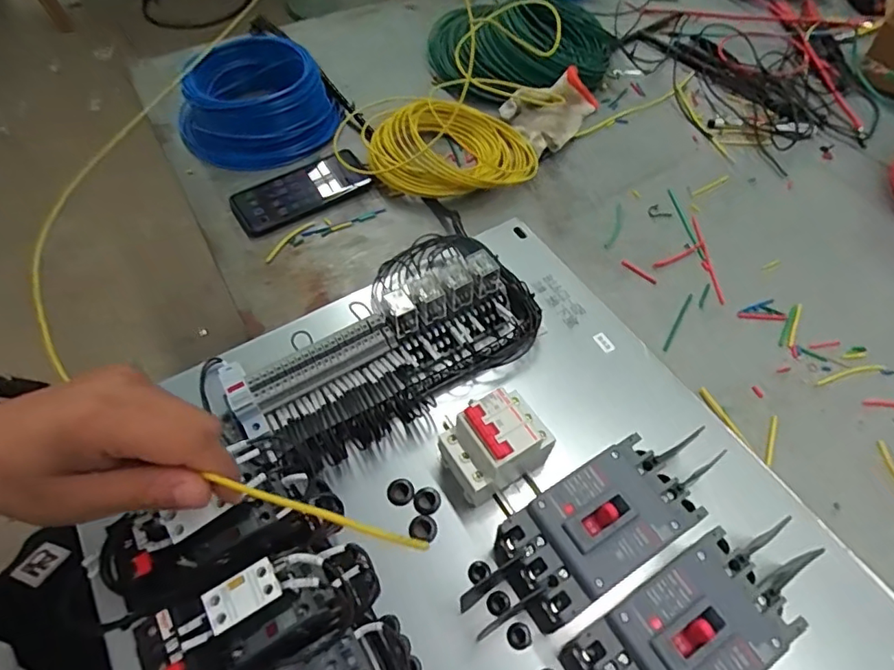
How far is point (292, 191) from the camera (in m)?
0.647
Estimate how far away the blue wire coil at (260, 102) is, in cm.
72.4
